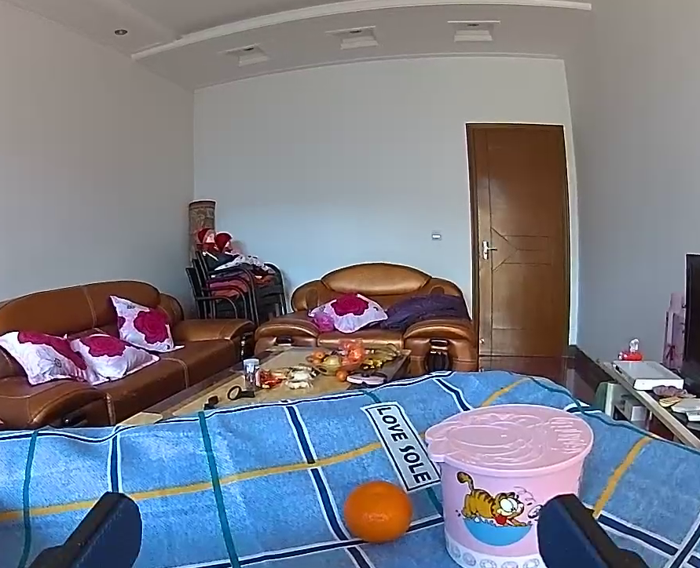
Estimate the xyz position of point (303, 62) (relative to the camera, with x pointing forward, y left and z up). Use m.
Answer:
(4.144, 0.408, 2.076)

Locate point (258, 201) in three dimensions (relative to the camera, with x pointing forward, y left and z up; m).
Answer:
(4.395, 0.833, 0.780)

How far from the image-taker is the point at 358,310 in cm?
343.4

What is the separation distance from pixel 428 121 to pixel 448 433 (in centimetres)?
418.9

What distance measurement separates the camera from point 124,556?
8.5 cm

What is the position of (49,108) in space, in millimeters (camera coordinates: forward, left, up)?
(2687, 2002, 1283)

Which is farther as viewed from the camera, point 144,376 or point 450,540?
point 144,376

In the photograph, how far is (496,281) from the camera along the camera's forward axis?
4.08m

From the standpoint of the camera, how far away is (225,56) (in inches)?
151.05

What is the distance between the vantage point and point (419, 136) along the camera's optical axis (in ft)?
13.60

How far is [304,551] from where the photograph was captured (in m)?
0.28

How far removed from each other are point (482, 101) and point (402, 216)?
1303 mm

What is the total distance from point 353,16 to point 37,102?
7.639 feet

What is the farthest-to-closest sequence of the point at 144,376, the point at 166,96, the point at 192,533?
the point at 166,96 → the point at 144,376 → the point at 192,533

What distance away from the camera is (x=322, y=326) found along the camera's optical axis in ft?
11.14

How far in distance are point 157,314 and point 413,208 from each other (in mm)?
2309

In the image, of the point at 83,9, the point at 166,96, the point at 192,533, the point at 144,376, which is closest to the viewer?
the point at 192,533

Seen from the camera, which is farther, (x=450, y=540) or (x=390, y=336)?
(x=390, y=336)

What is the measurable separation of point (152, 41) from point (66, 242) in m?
1.82

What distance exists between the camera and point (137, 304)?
9.809 ft

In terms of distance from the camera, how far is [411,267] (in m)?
3.94

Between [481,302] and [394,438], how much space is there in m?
3.88

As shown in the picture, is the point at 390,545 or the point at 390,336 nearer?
the point at 390,545
